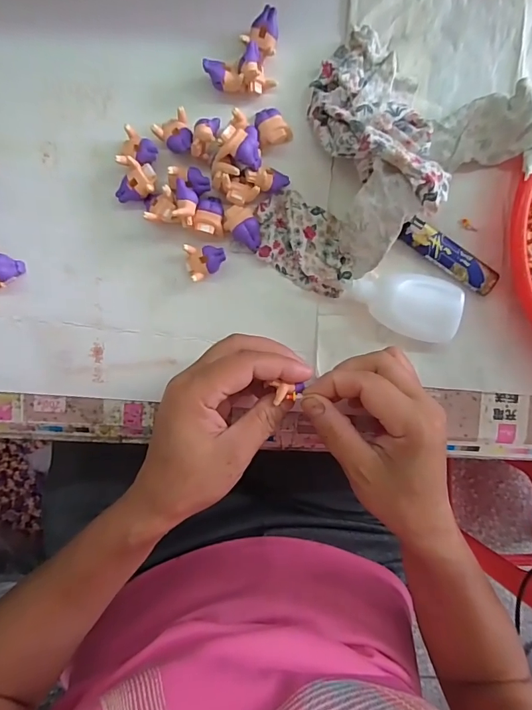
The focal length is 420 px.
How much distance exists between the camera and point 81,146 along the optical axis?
0.309 meters

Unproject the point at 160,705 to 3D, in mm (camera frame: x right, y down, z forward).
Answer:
(-53, 175, 211)

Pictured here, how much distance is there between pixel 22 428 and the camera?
1.050ft

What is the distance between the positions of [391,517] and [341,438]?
0.059m

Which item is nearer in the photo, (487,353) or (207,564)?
(487,353)

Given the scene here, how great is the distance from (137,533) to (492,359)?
282 millimetres

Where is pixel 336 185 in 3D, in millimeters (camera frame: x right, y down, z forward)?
(52, -126, 313)

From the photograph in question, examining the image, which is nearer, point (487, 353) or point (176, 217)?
point (176, 217)

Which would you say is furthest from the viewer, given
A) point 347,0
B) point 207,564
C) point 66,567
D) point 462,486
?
point 462,486

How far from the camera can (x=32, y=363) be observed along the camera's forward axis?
0.312m

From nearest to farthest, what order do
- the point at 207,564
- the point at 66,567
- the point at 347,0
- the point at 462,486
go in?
the point at 66,567, the point at 347,0, the point at 207,564, the point at 462,486

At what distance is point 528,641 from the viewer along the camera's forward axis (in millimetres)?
1050

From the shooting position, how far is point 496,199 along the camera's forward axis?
31.5cm

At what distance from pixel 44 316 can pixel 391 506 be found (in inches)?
10.77

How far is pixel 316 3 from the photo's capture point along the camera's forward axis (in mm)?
307

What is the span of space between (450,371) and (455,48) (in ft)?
0.785

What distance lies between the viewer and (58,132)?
0.310 meters

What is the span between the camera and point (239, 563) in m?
0.363

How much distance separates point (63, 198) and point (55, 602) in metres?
0.280

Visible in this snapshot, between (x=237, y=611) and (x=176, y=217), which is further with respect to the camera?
(x=237, y=611)

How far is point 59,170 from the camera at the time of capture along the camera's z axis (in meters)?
0.309

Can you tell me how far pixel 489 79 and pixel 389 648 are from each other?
452mm

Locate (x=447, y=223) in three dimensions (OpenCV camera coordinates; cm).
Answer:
(13.7, -9.9, 31.9)
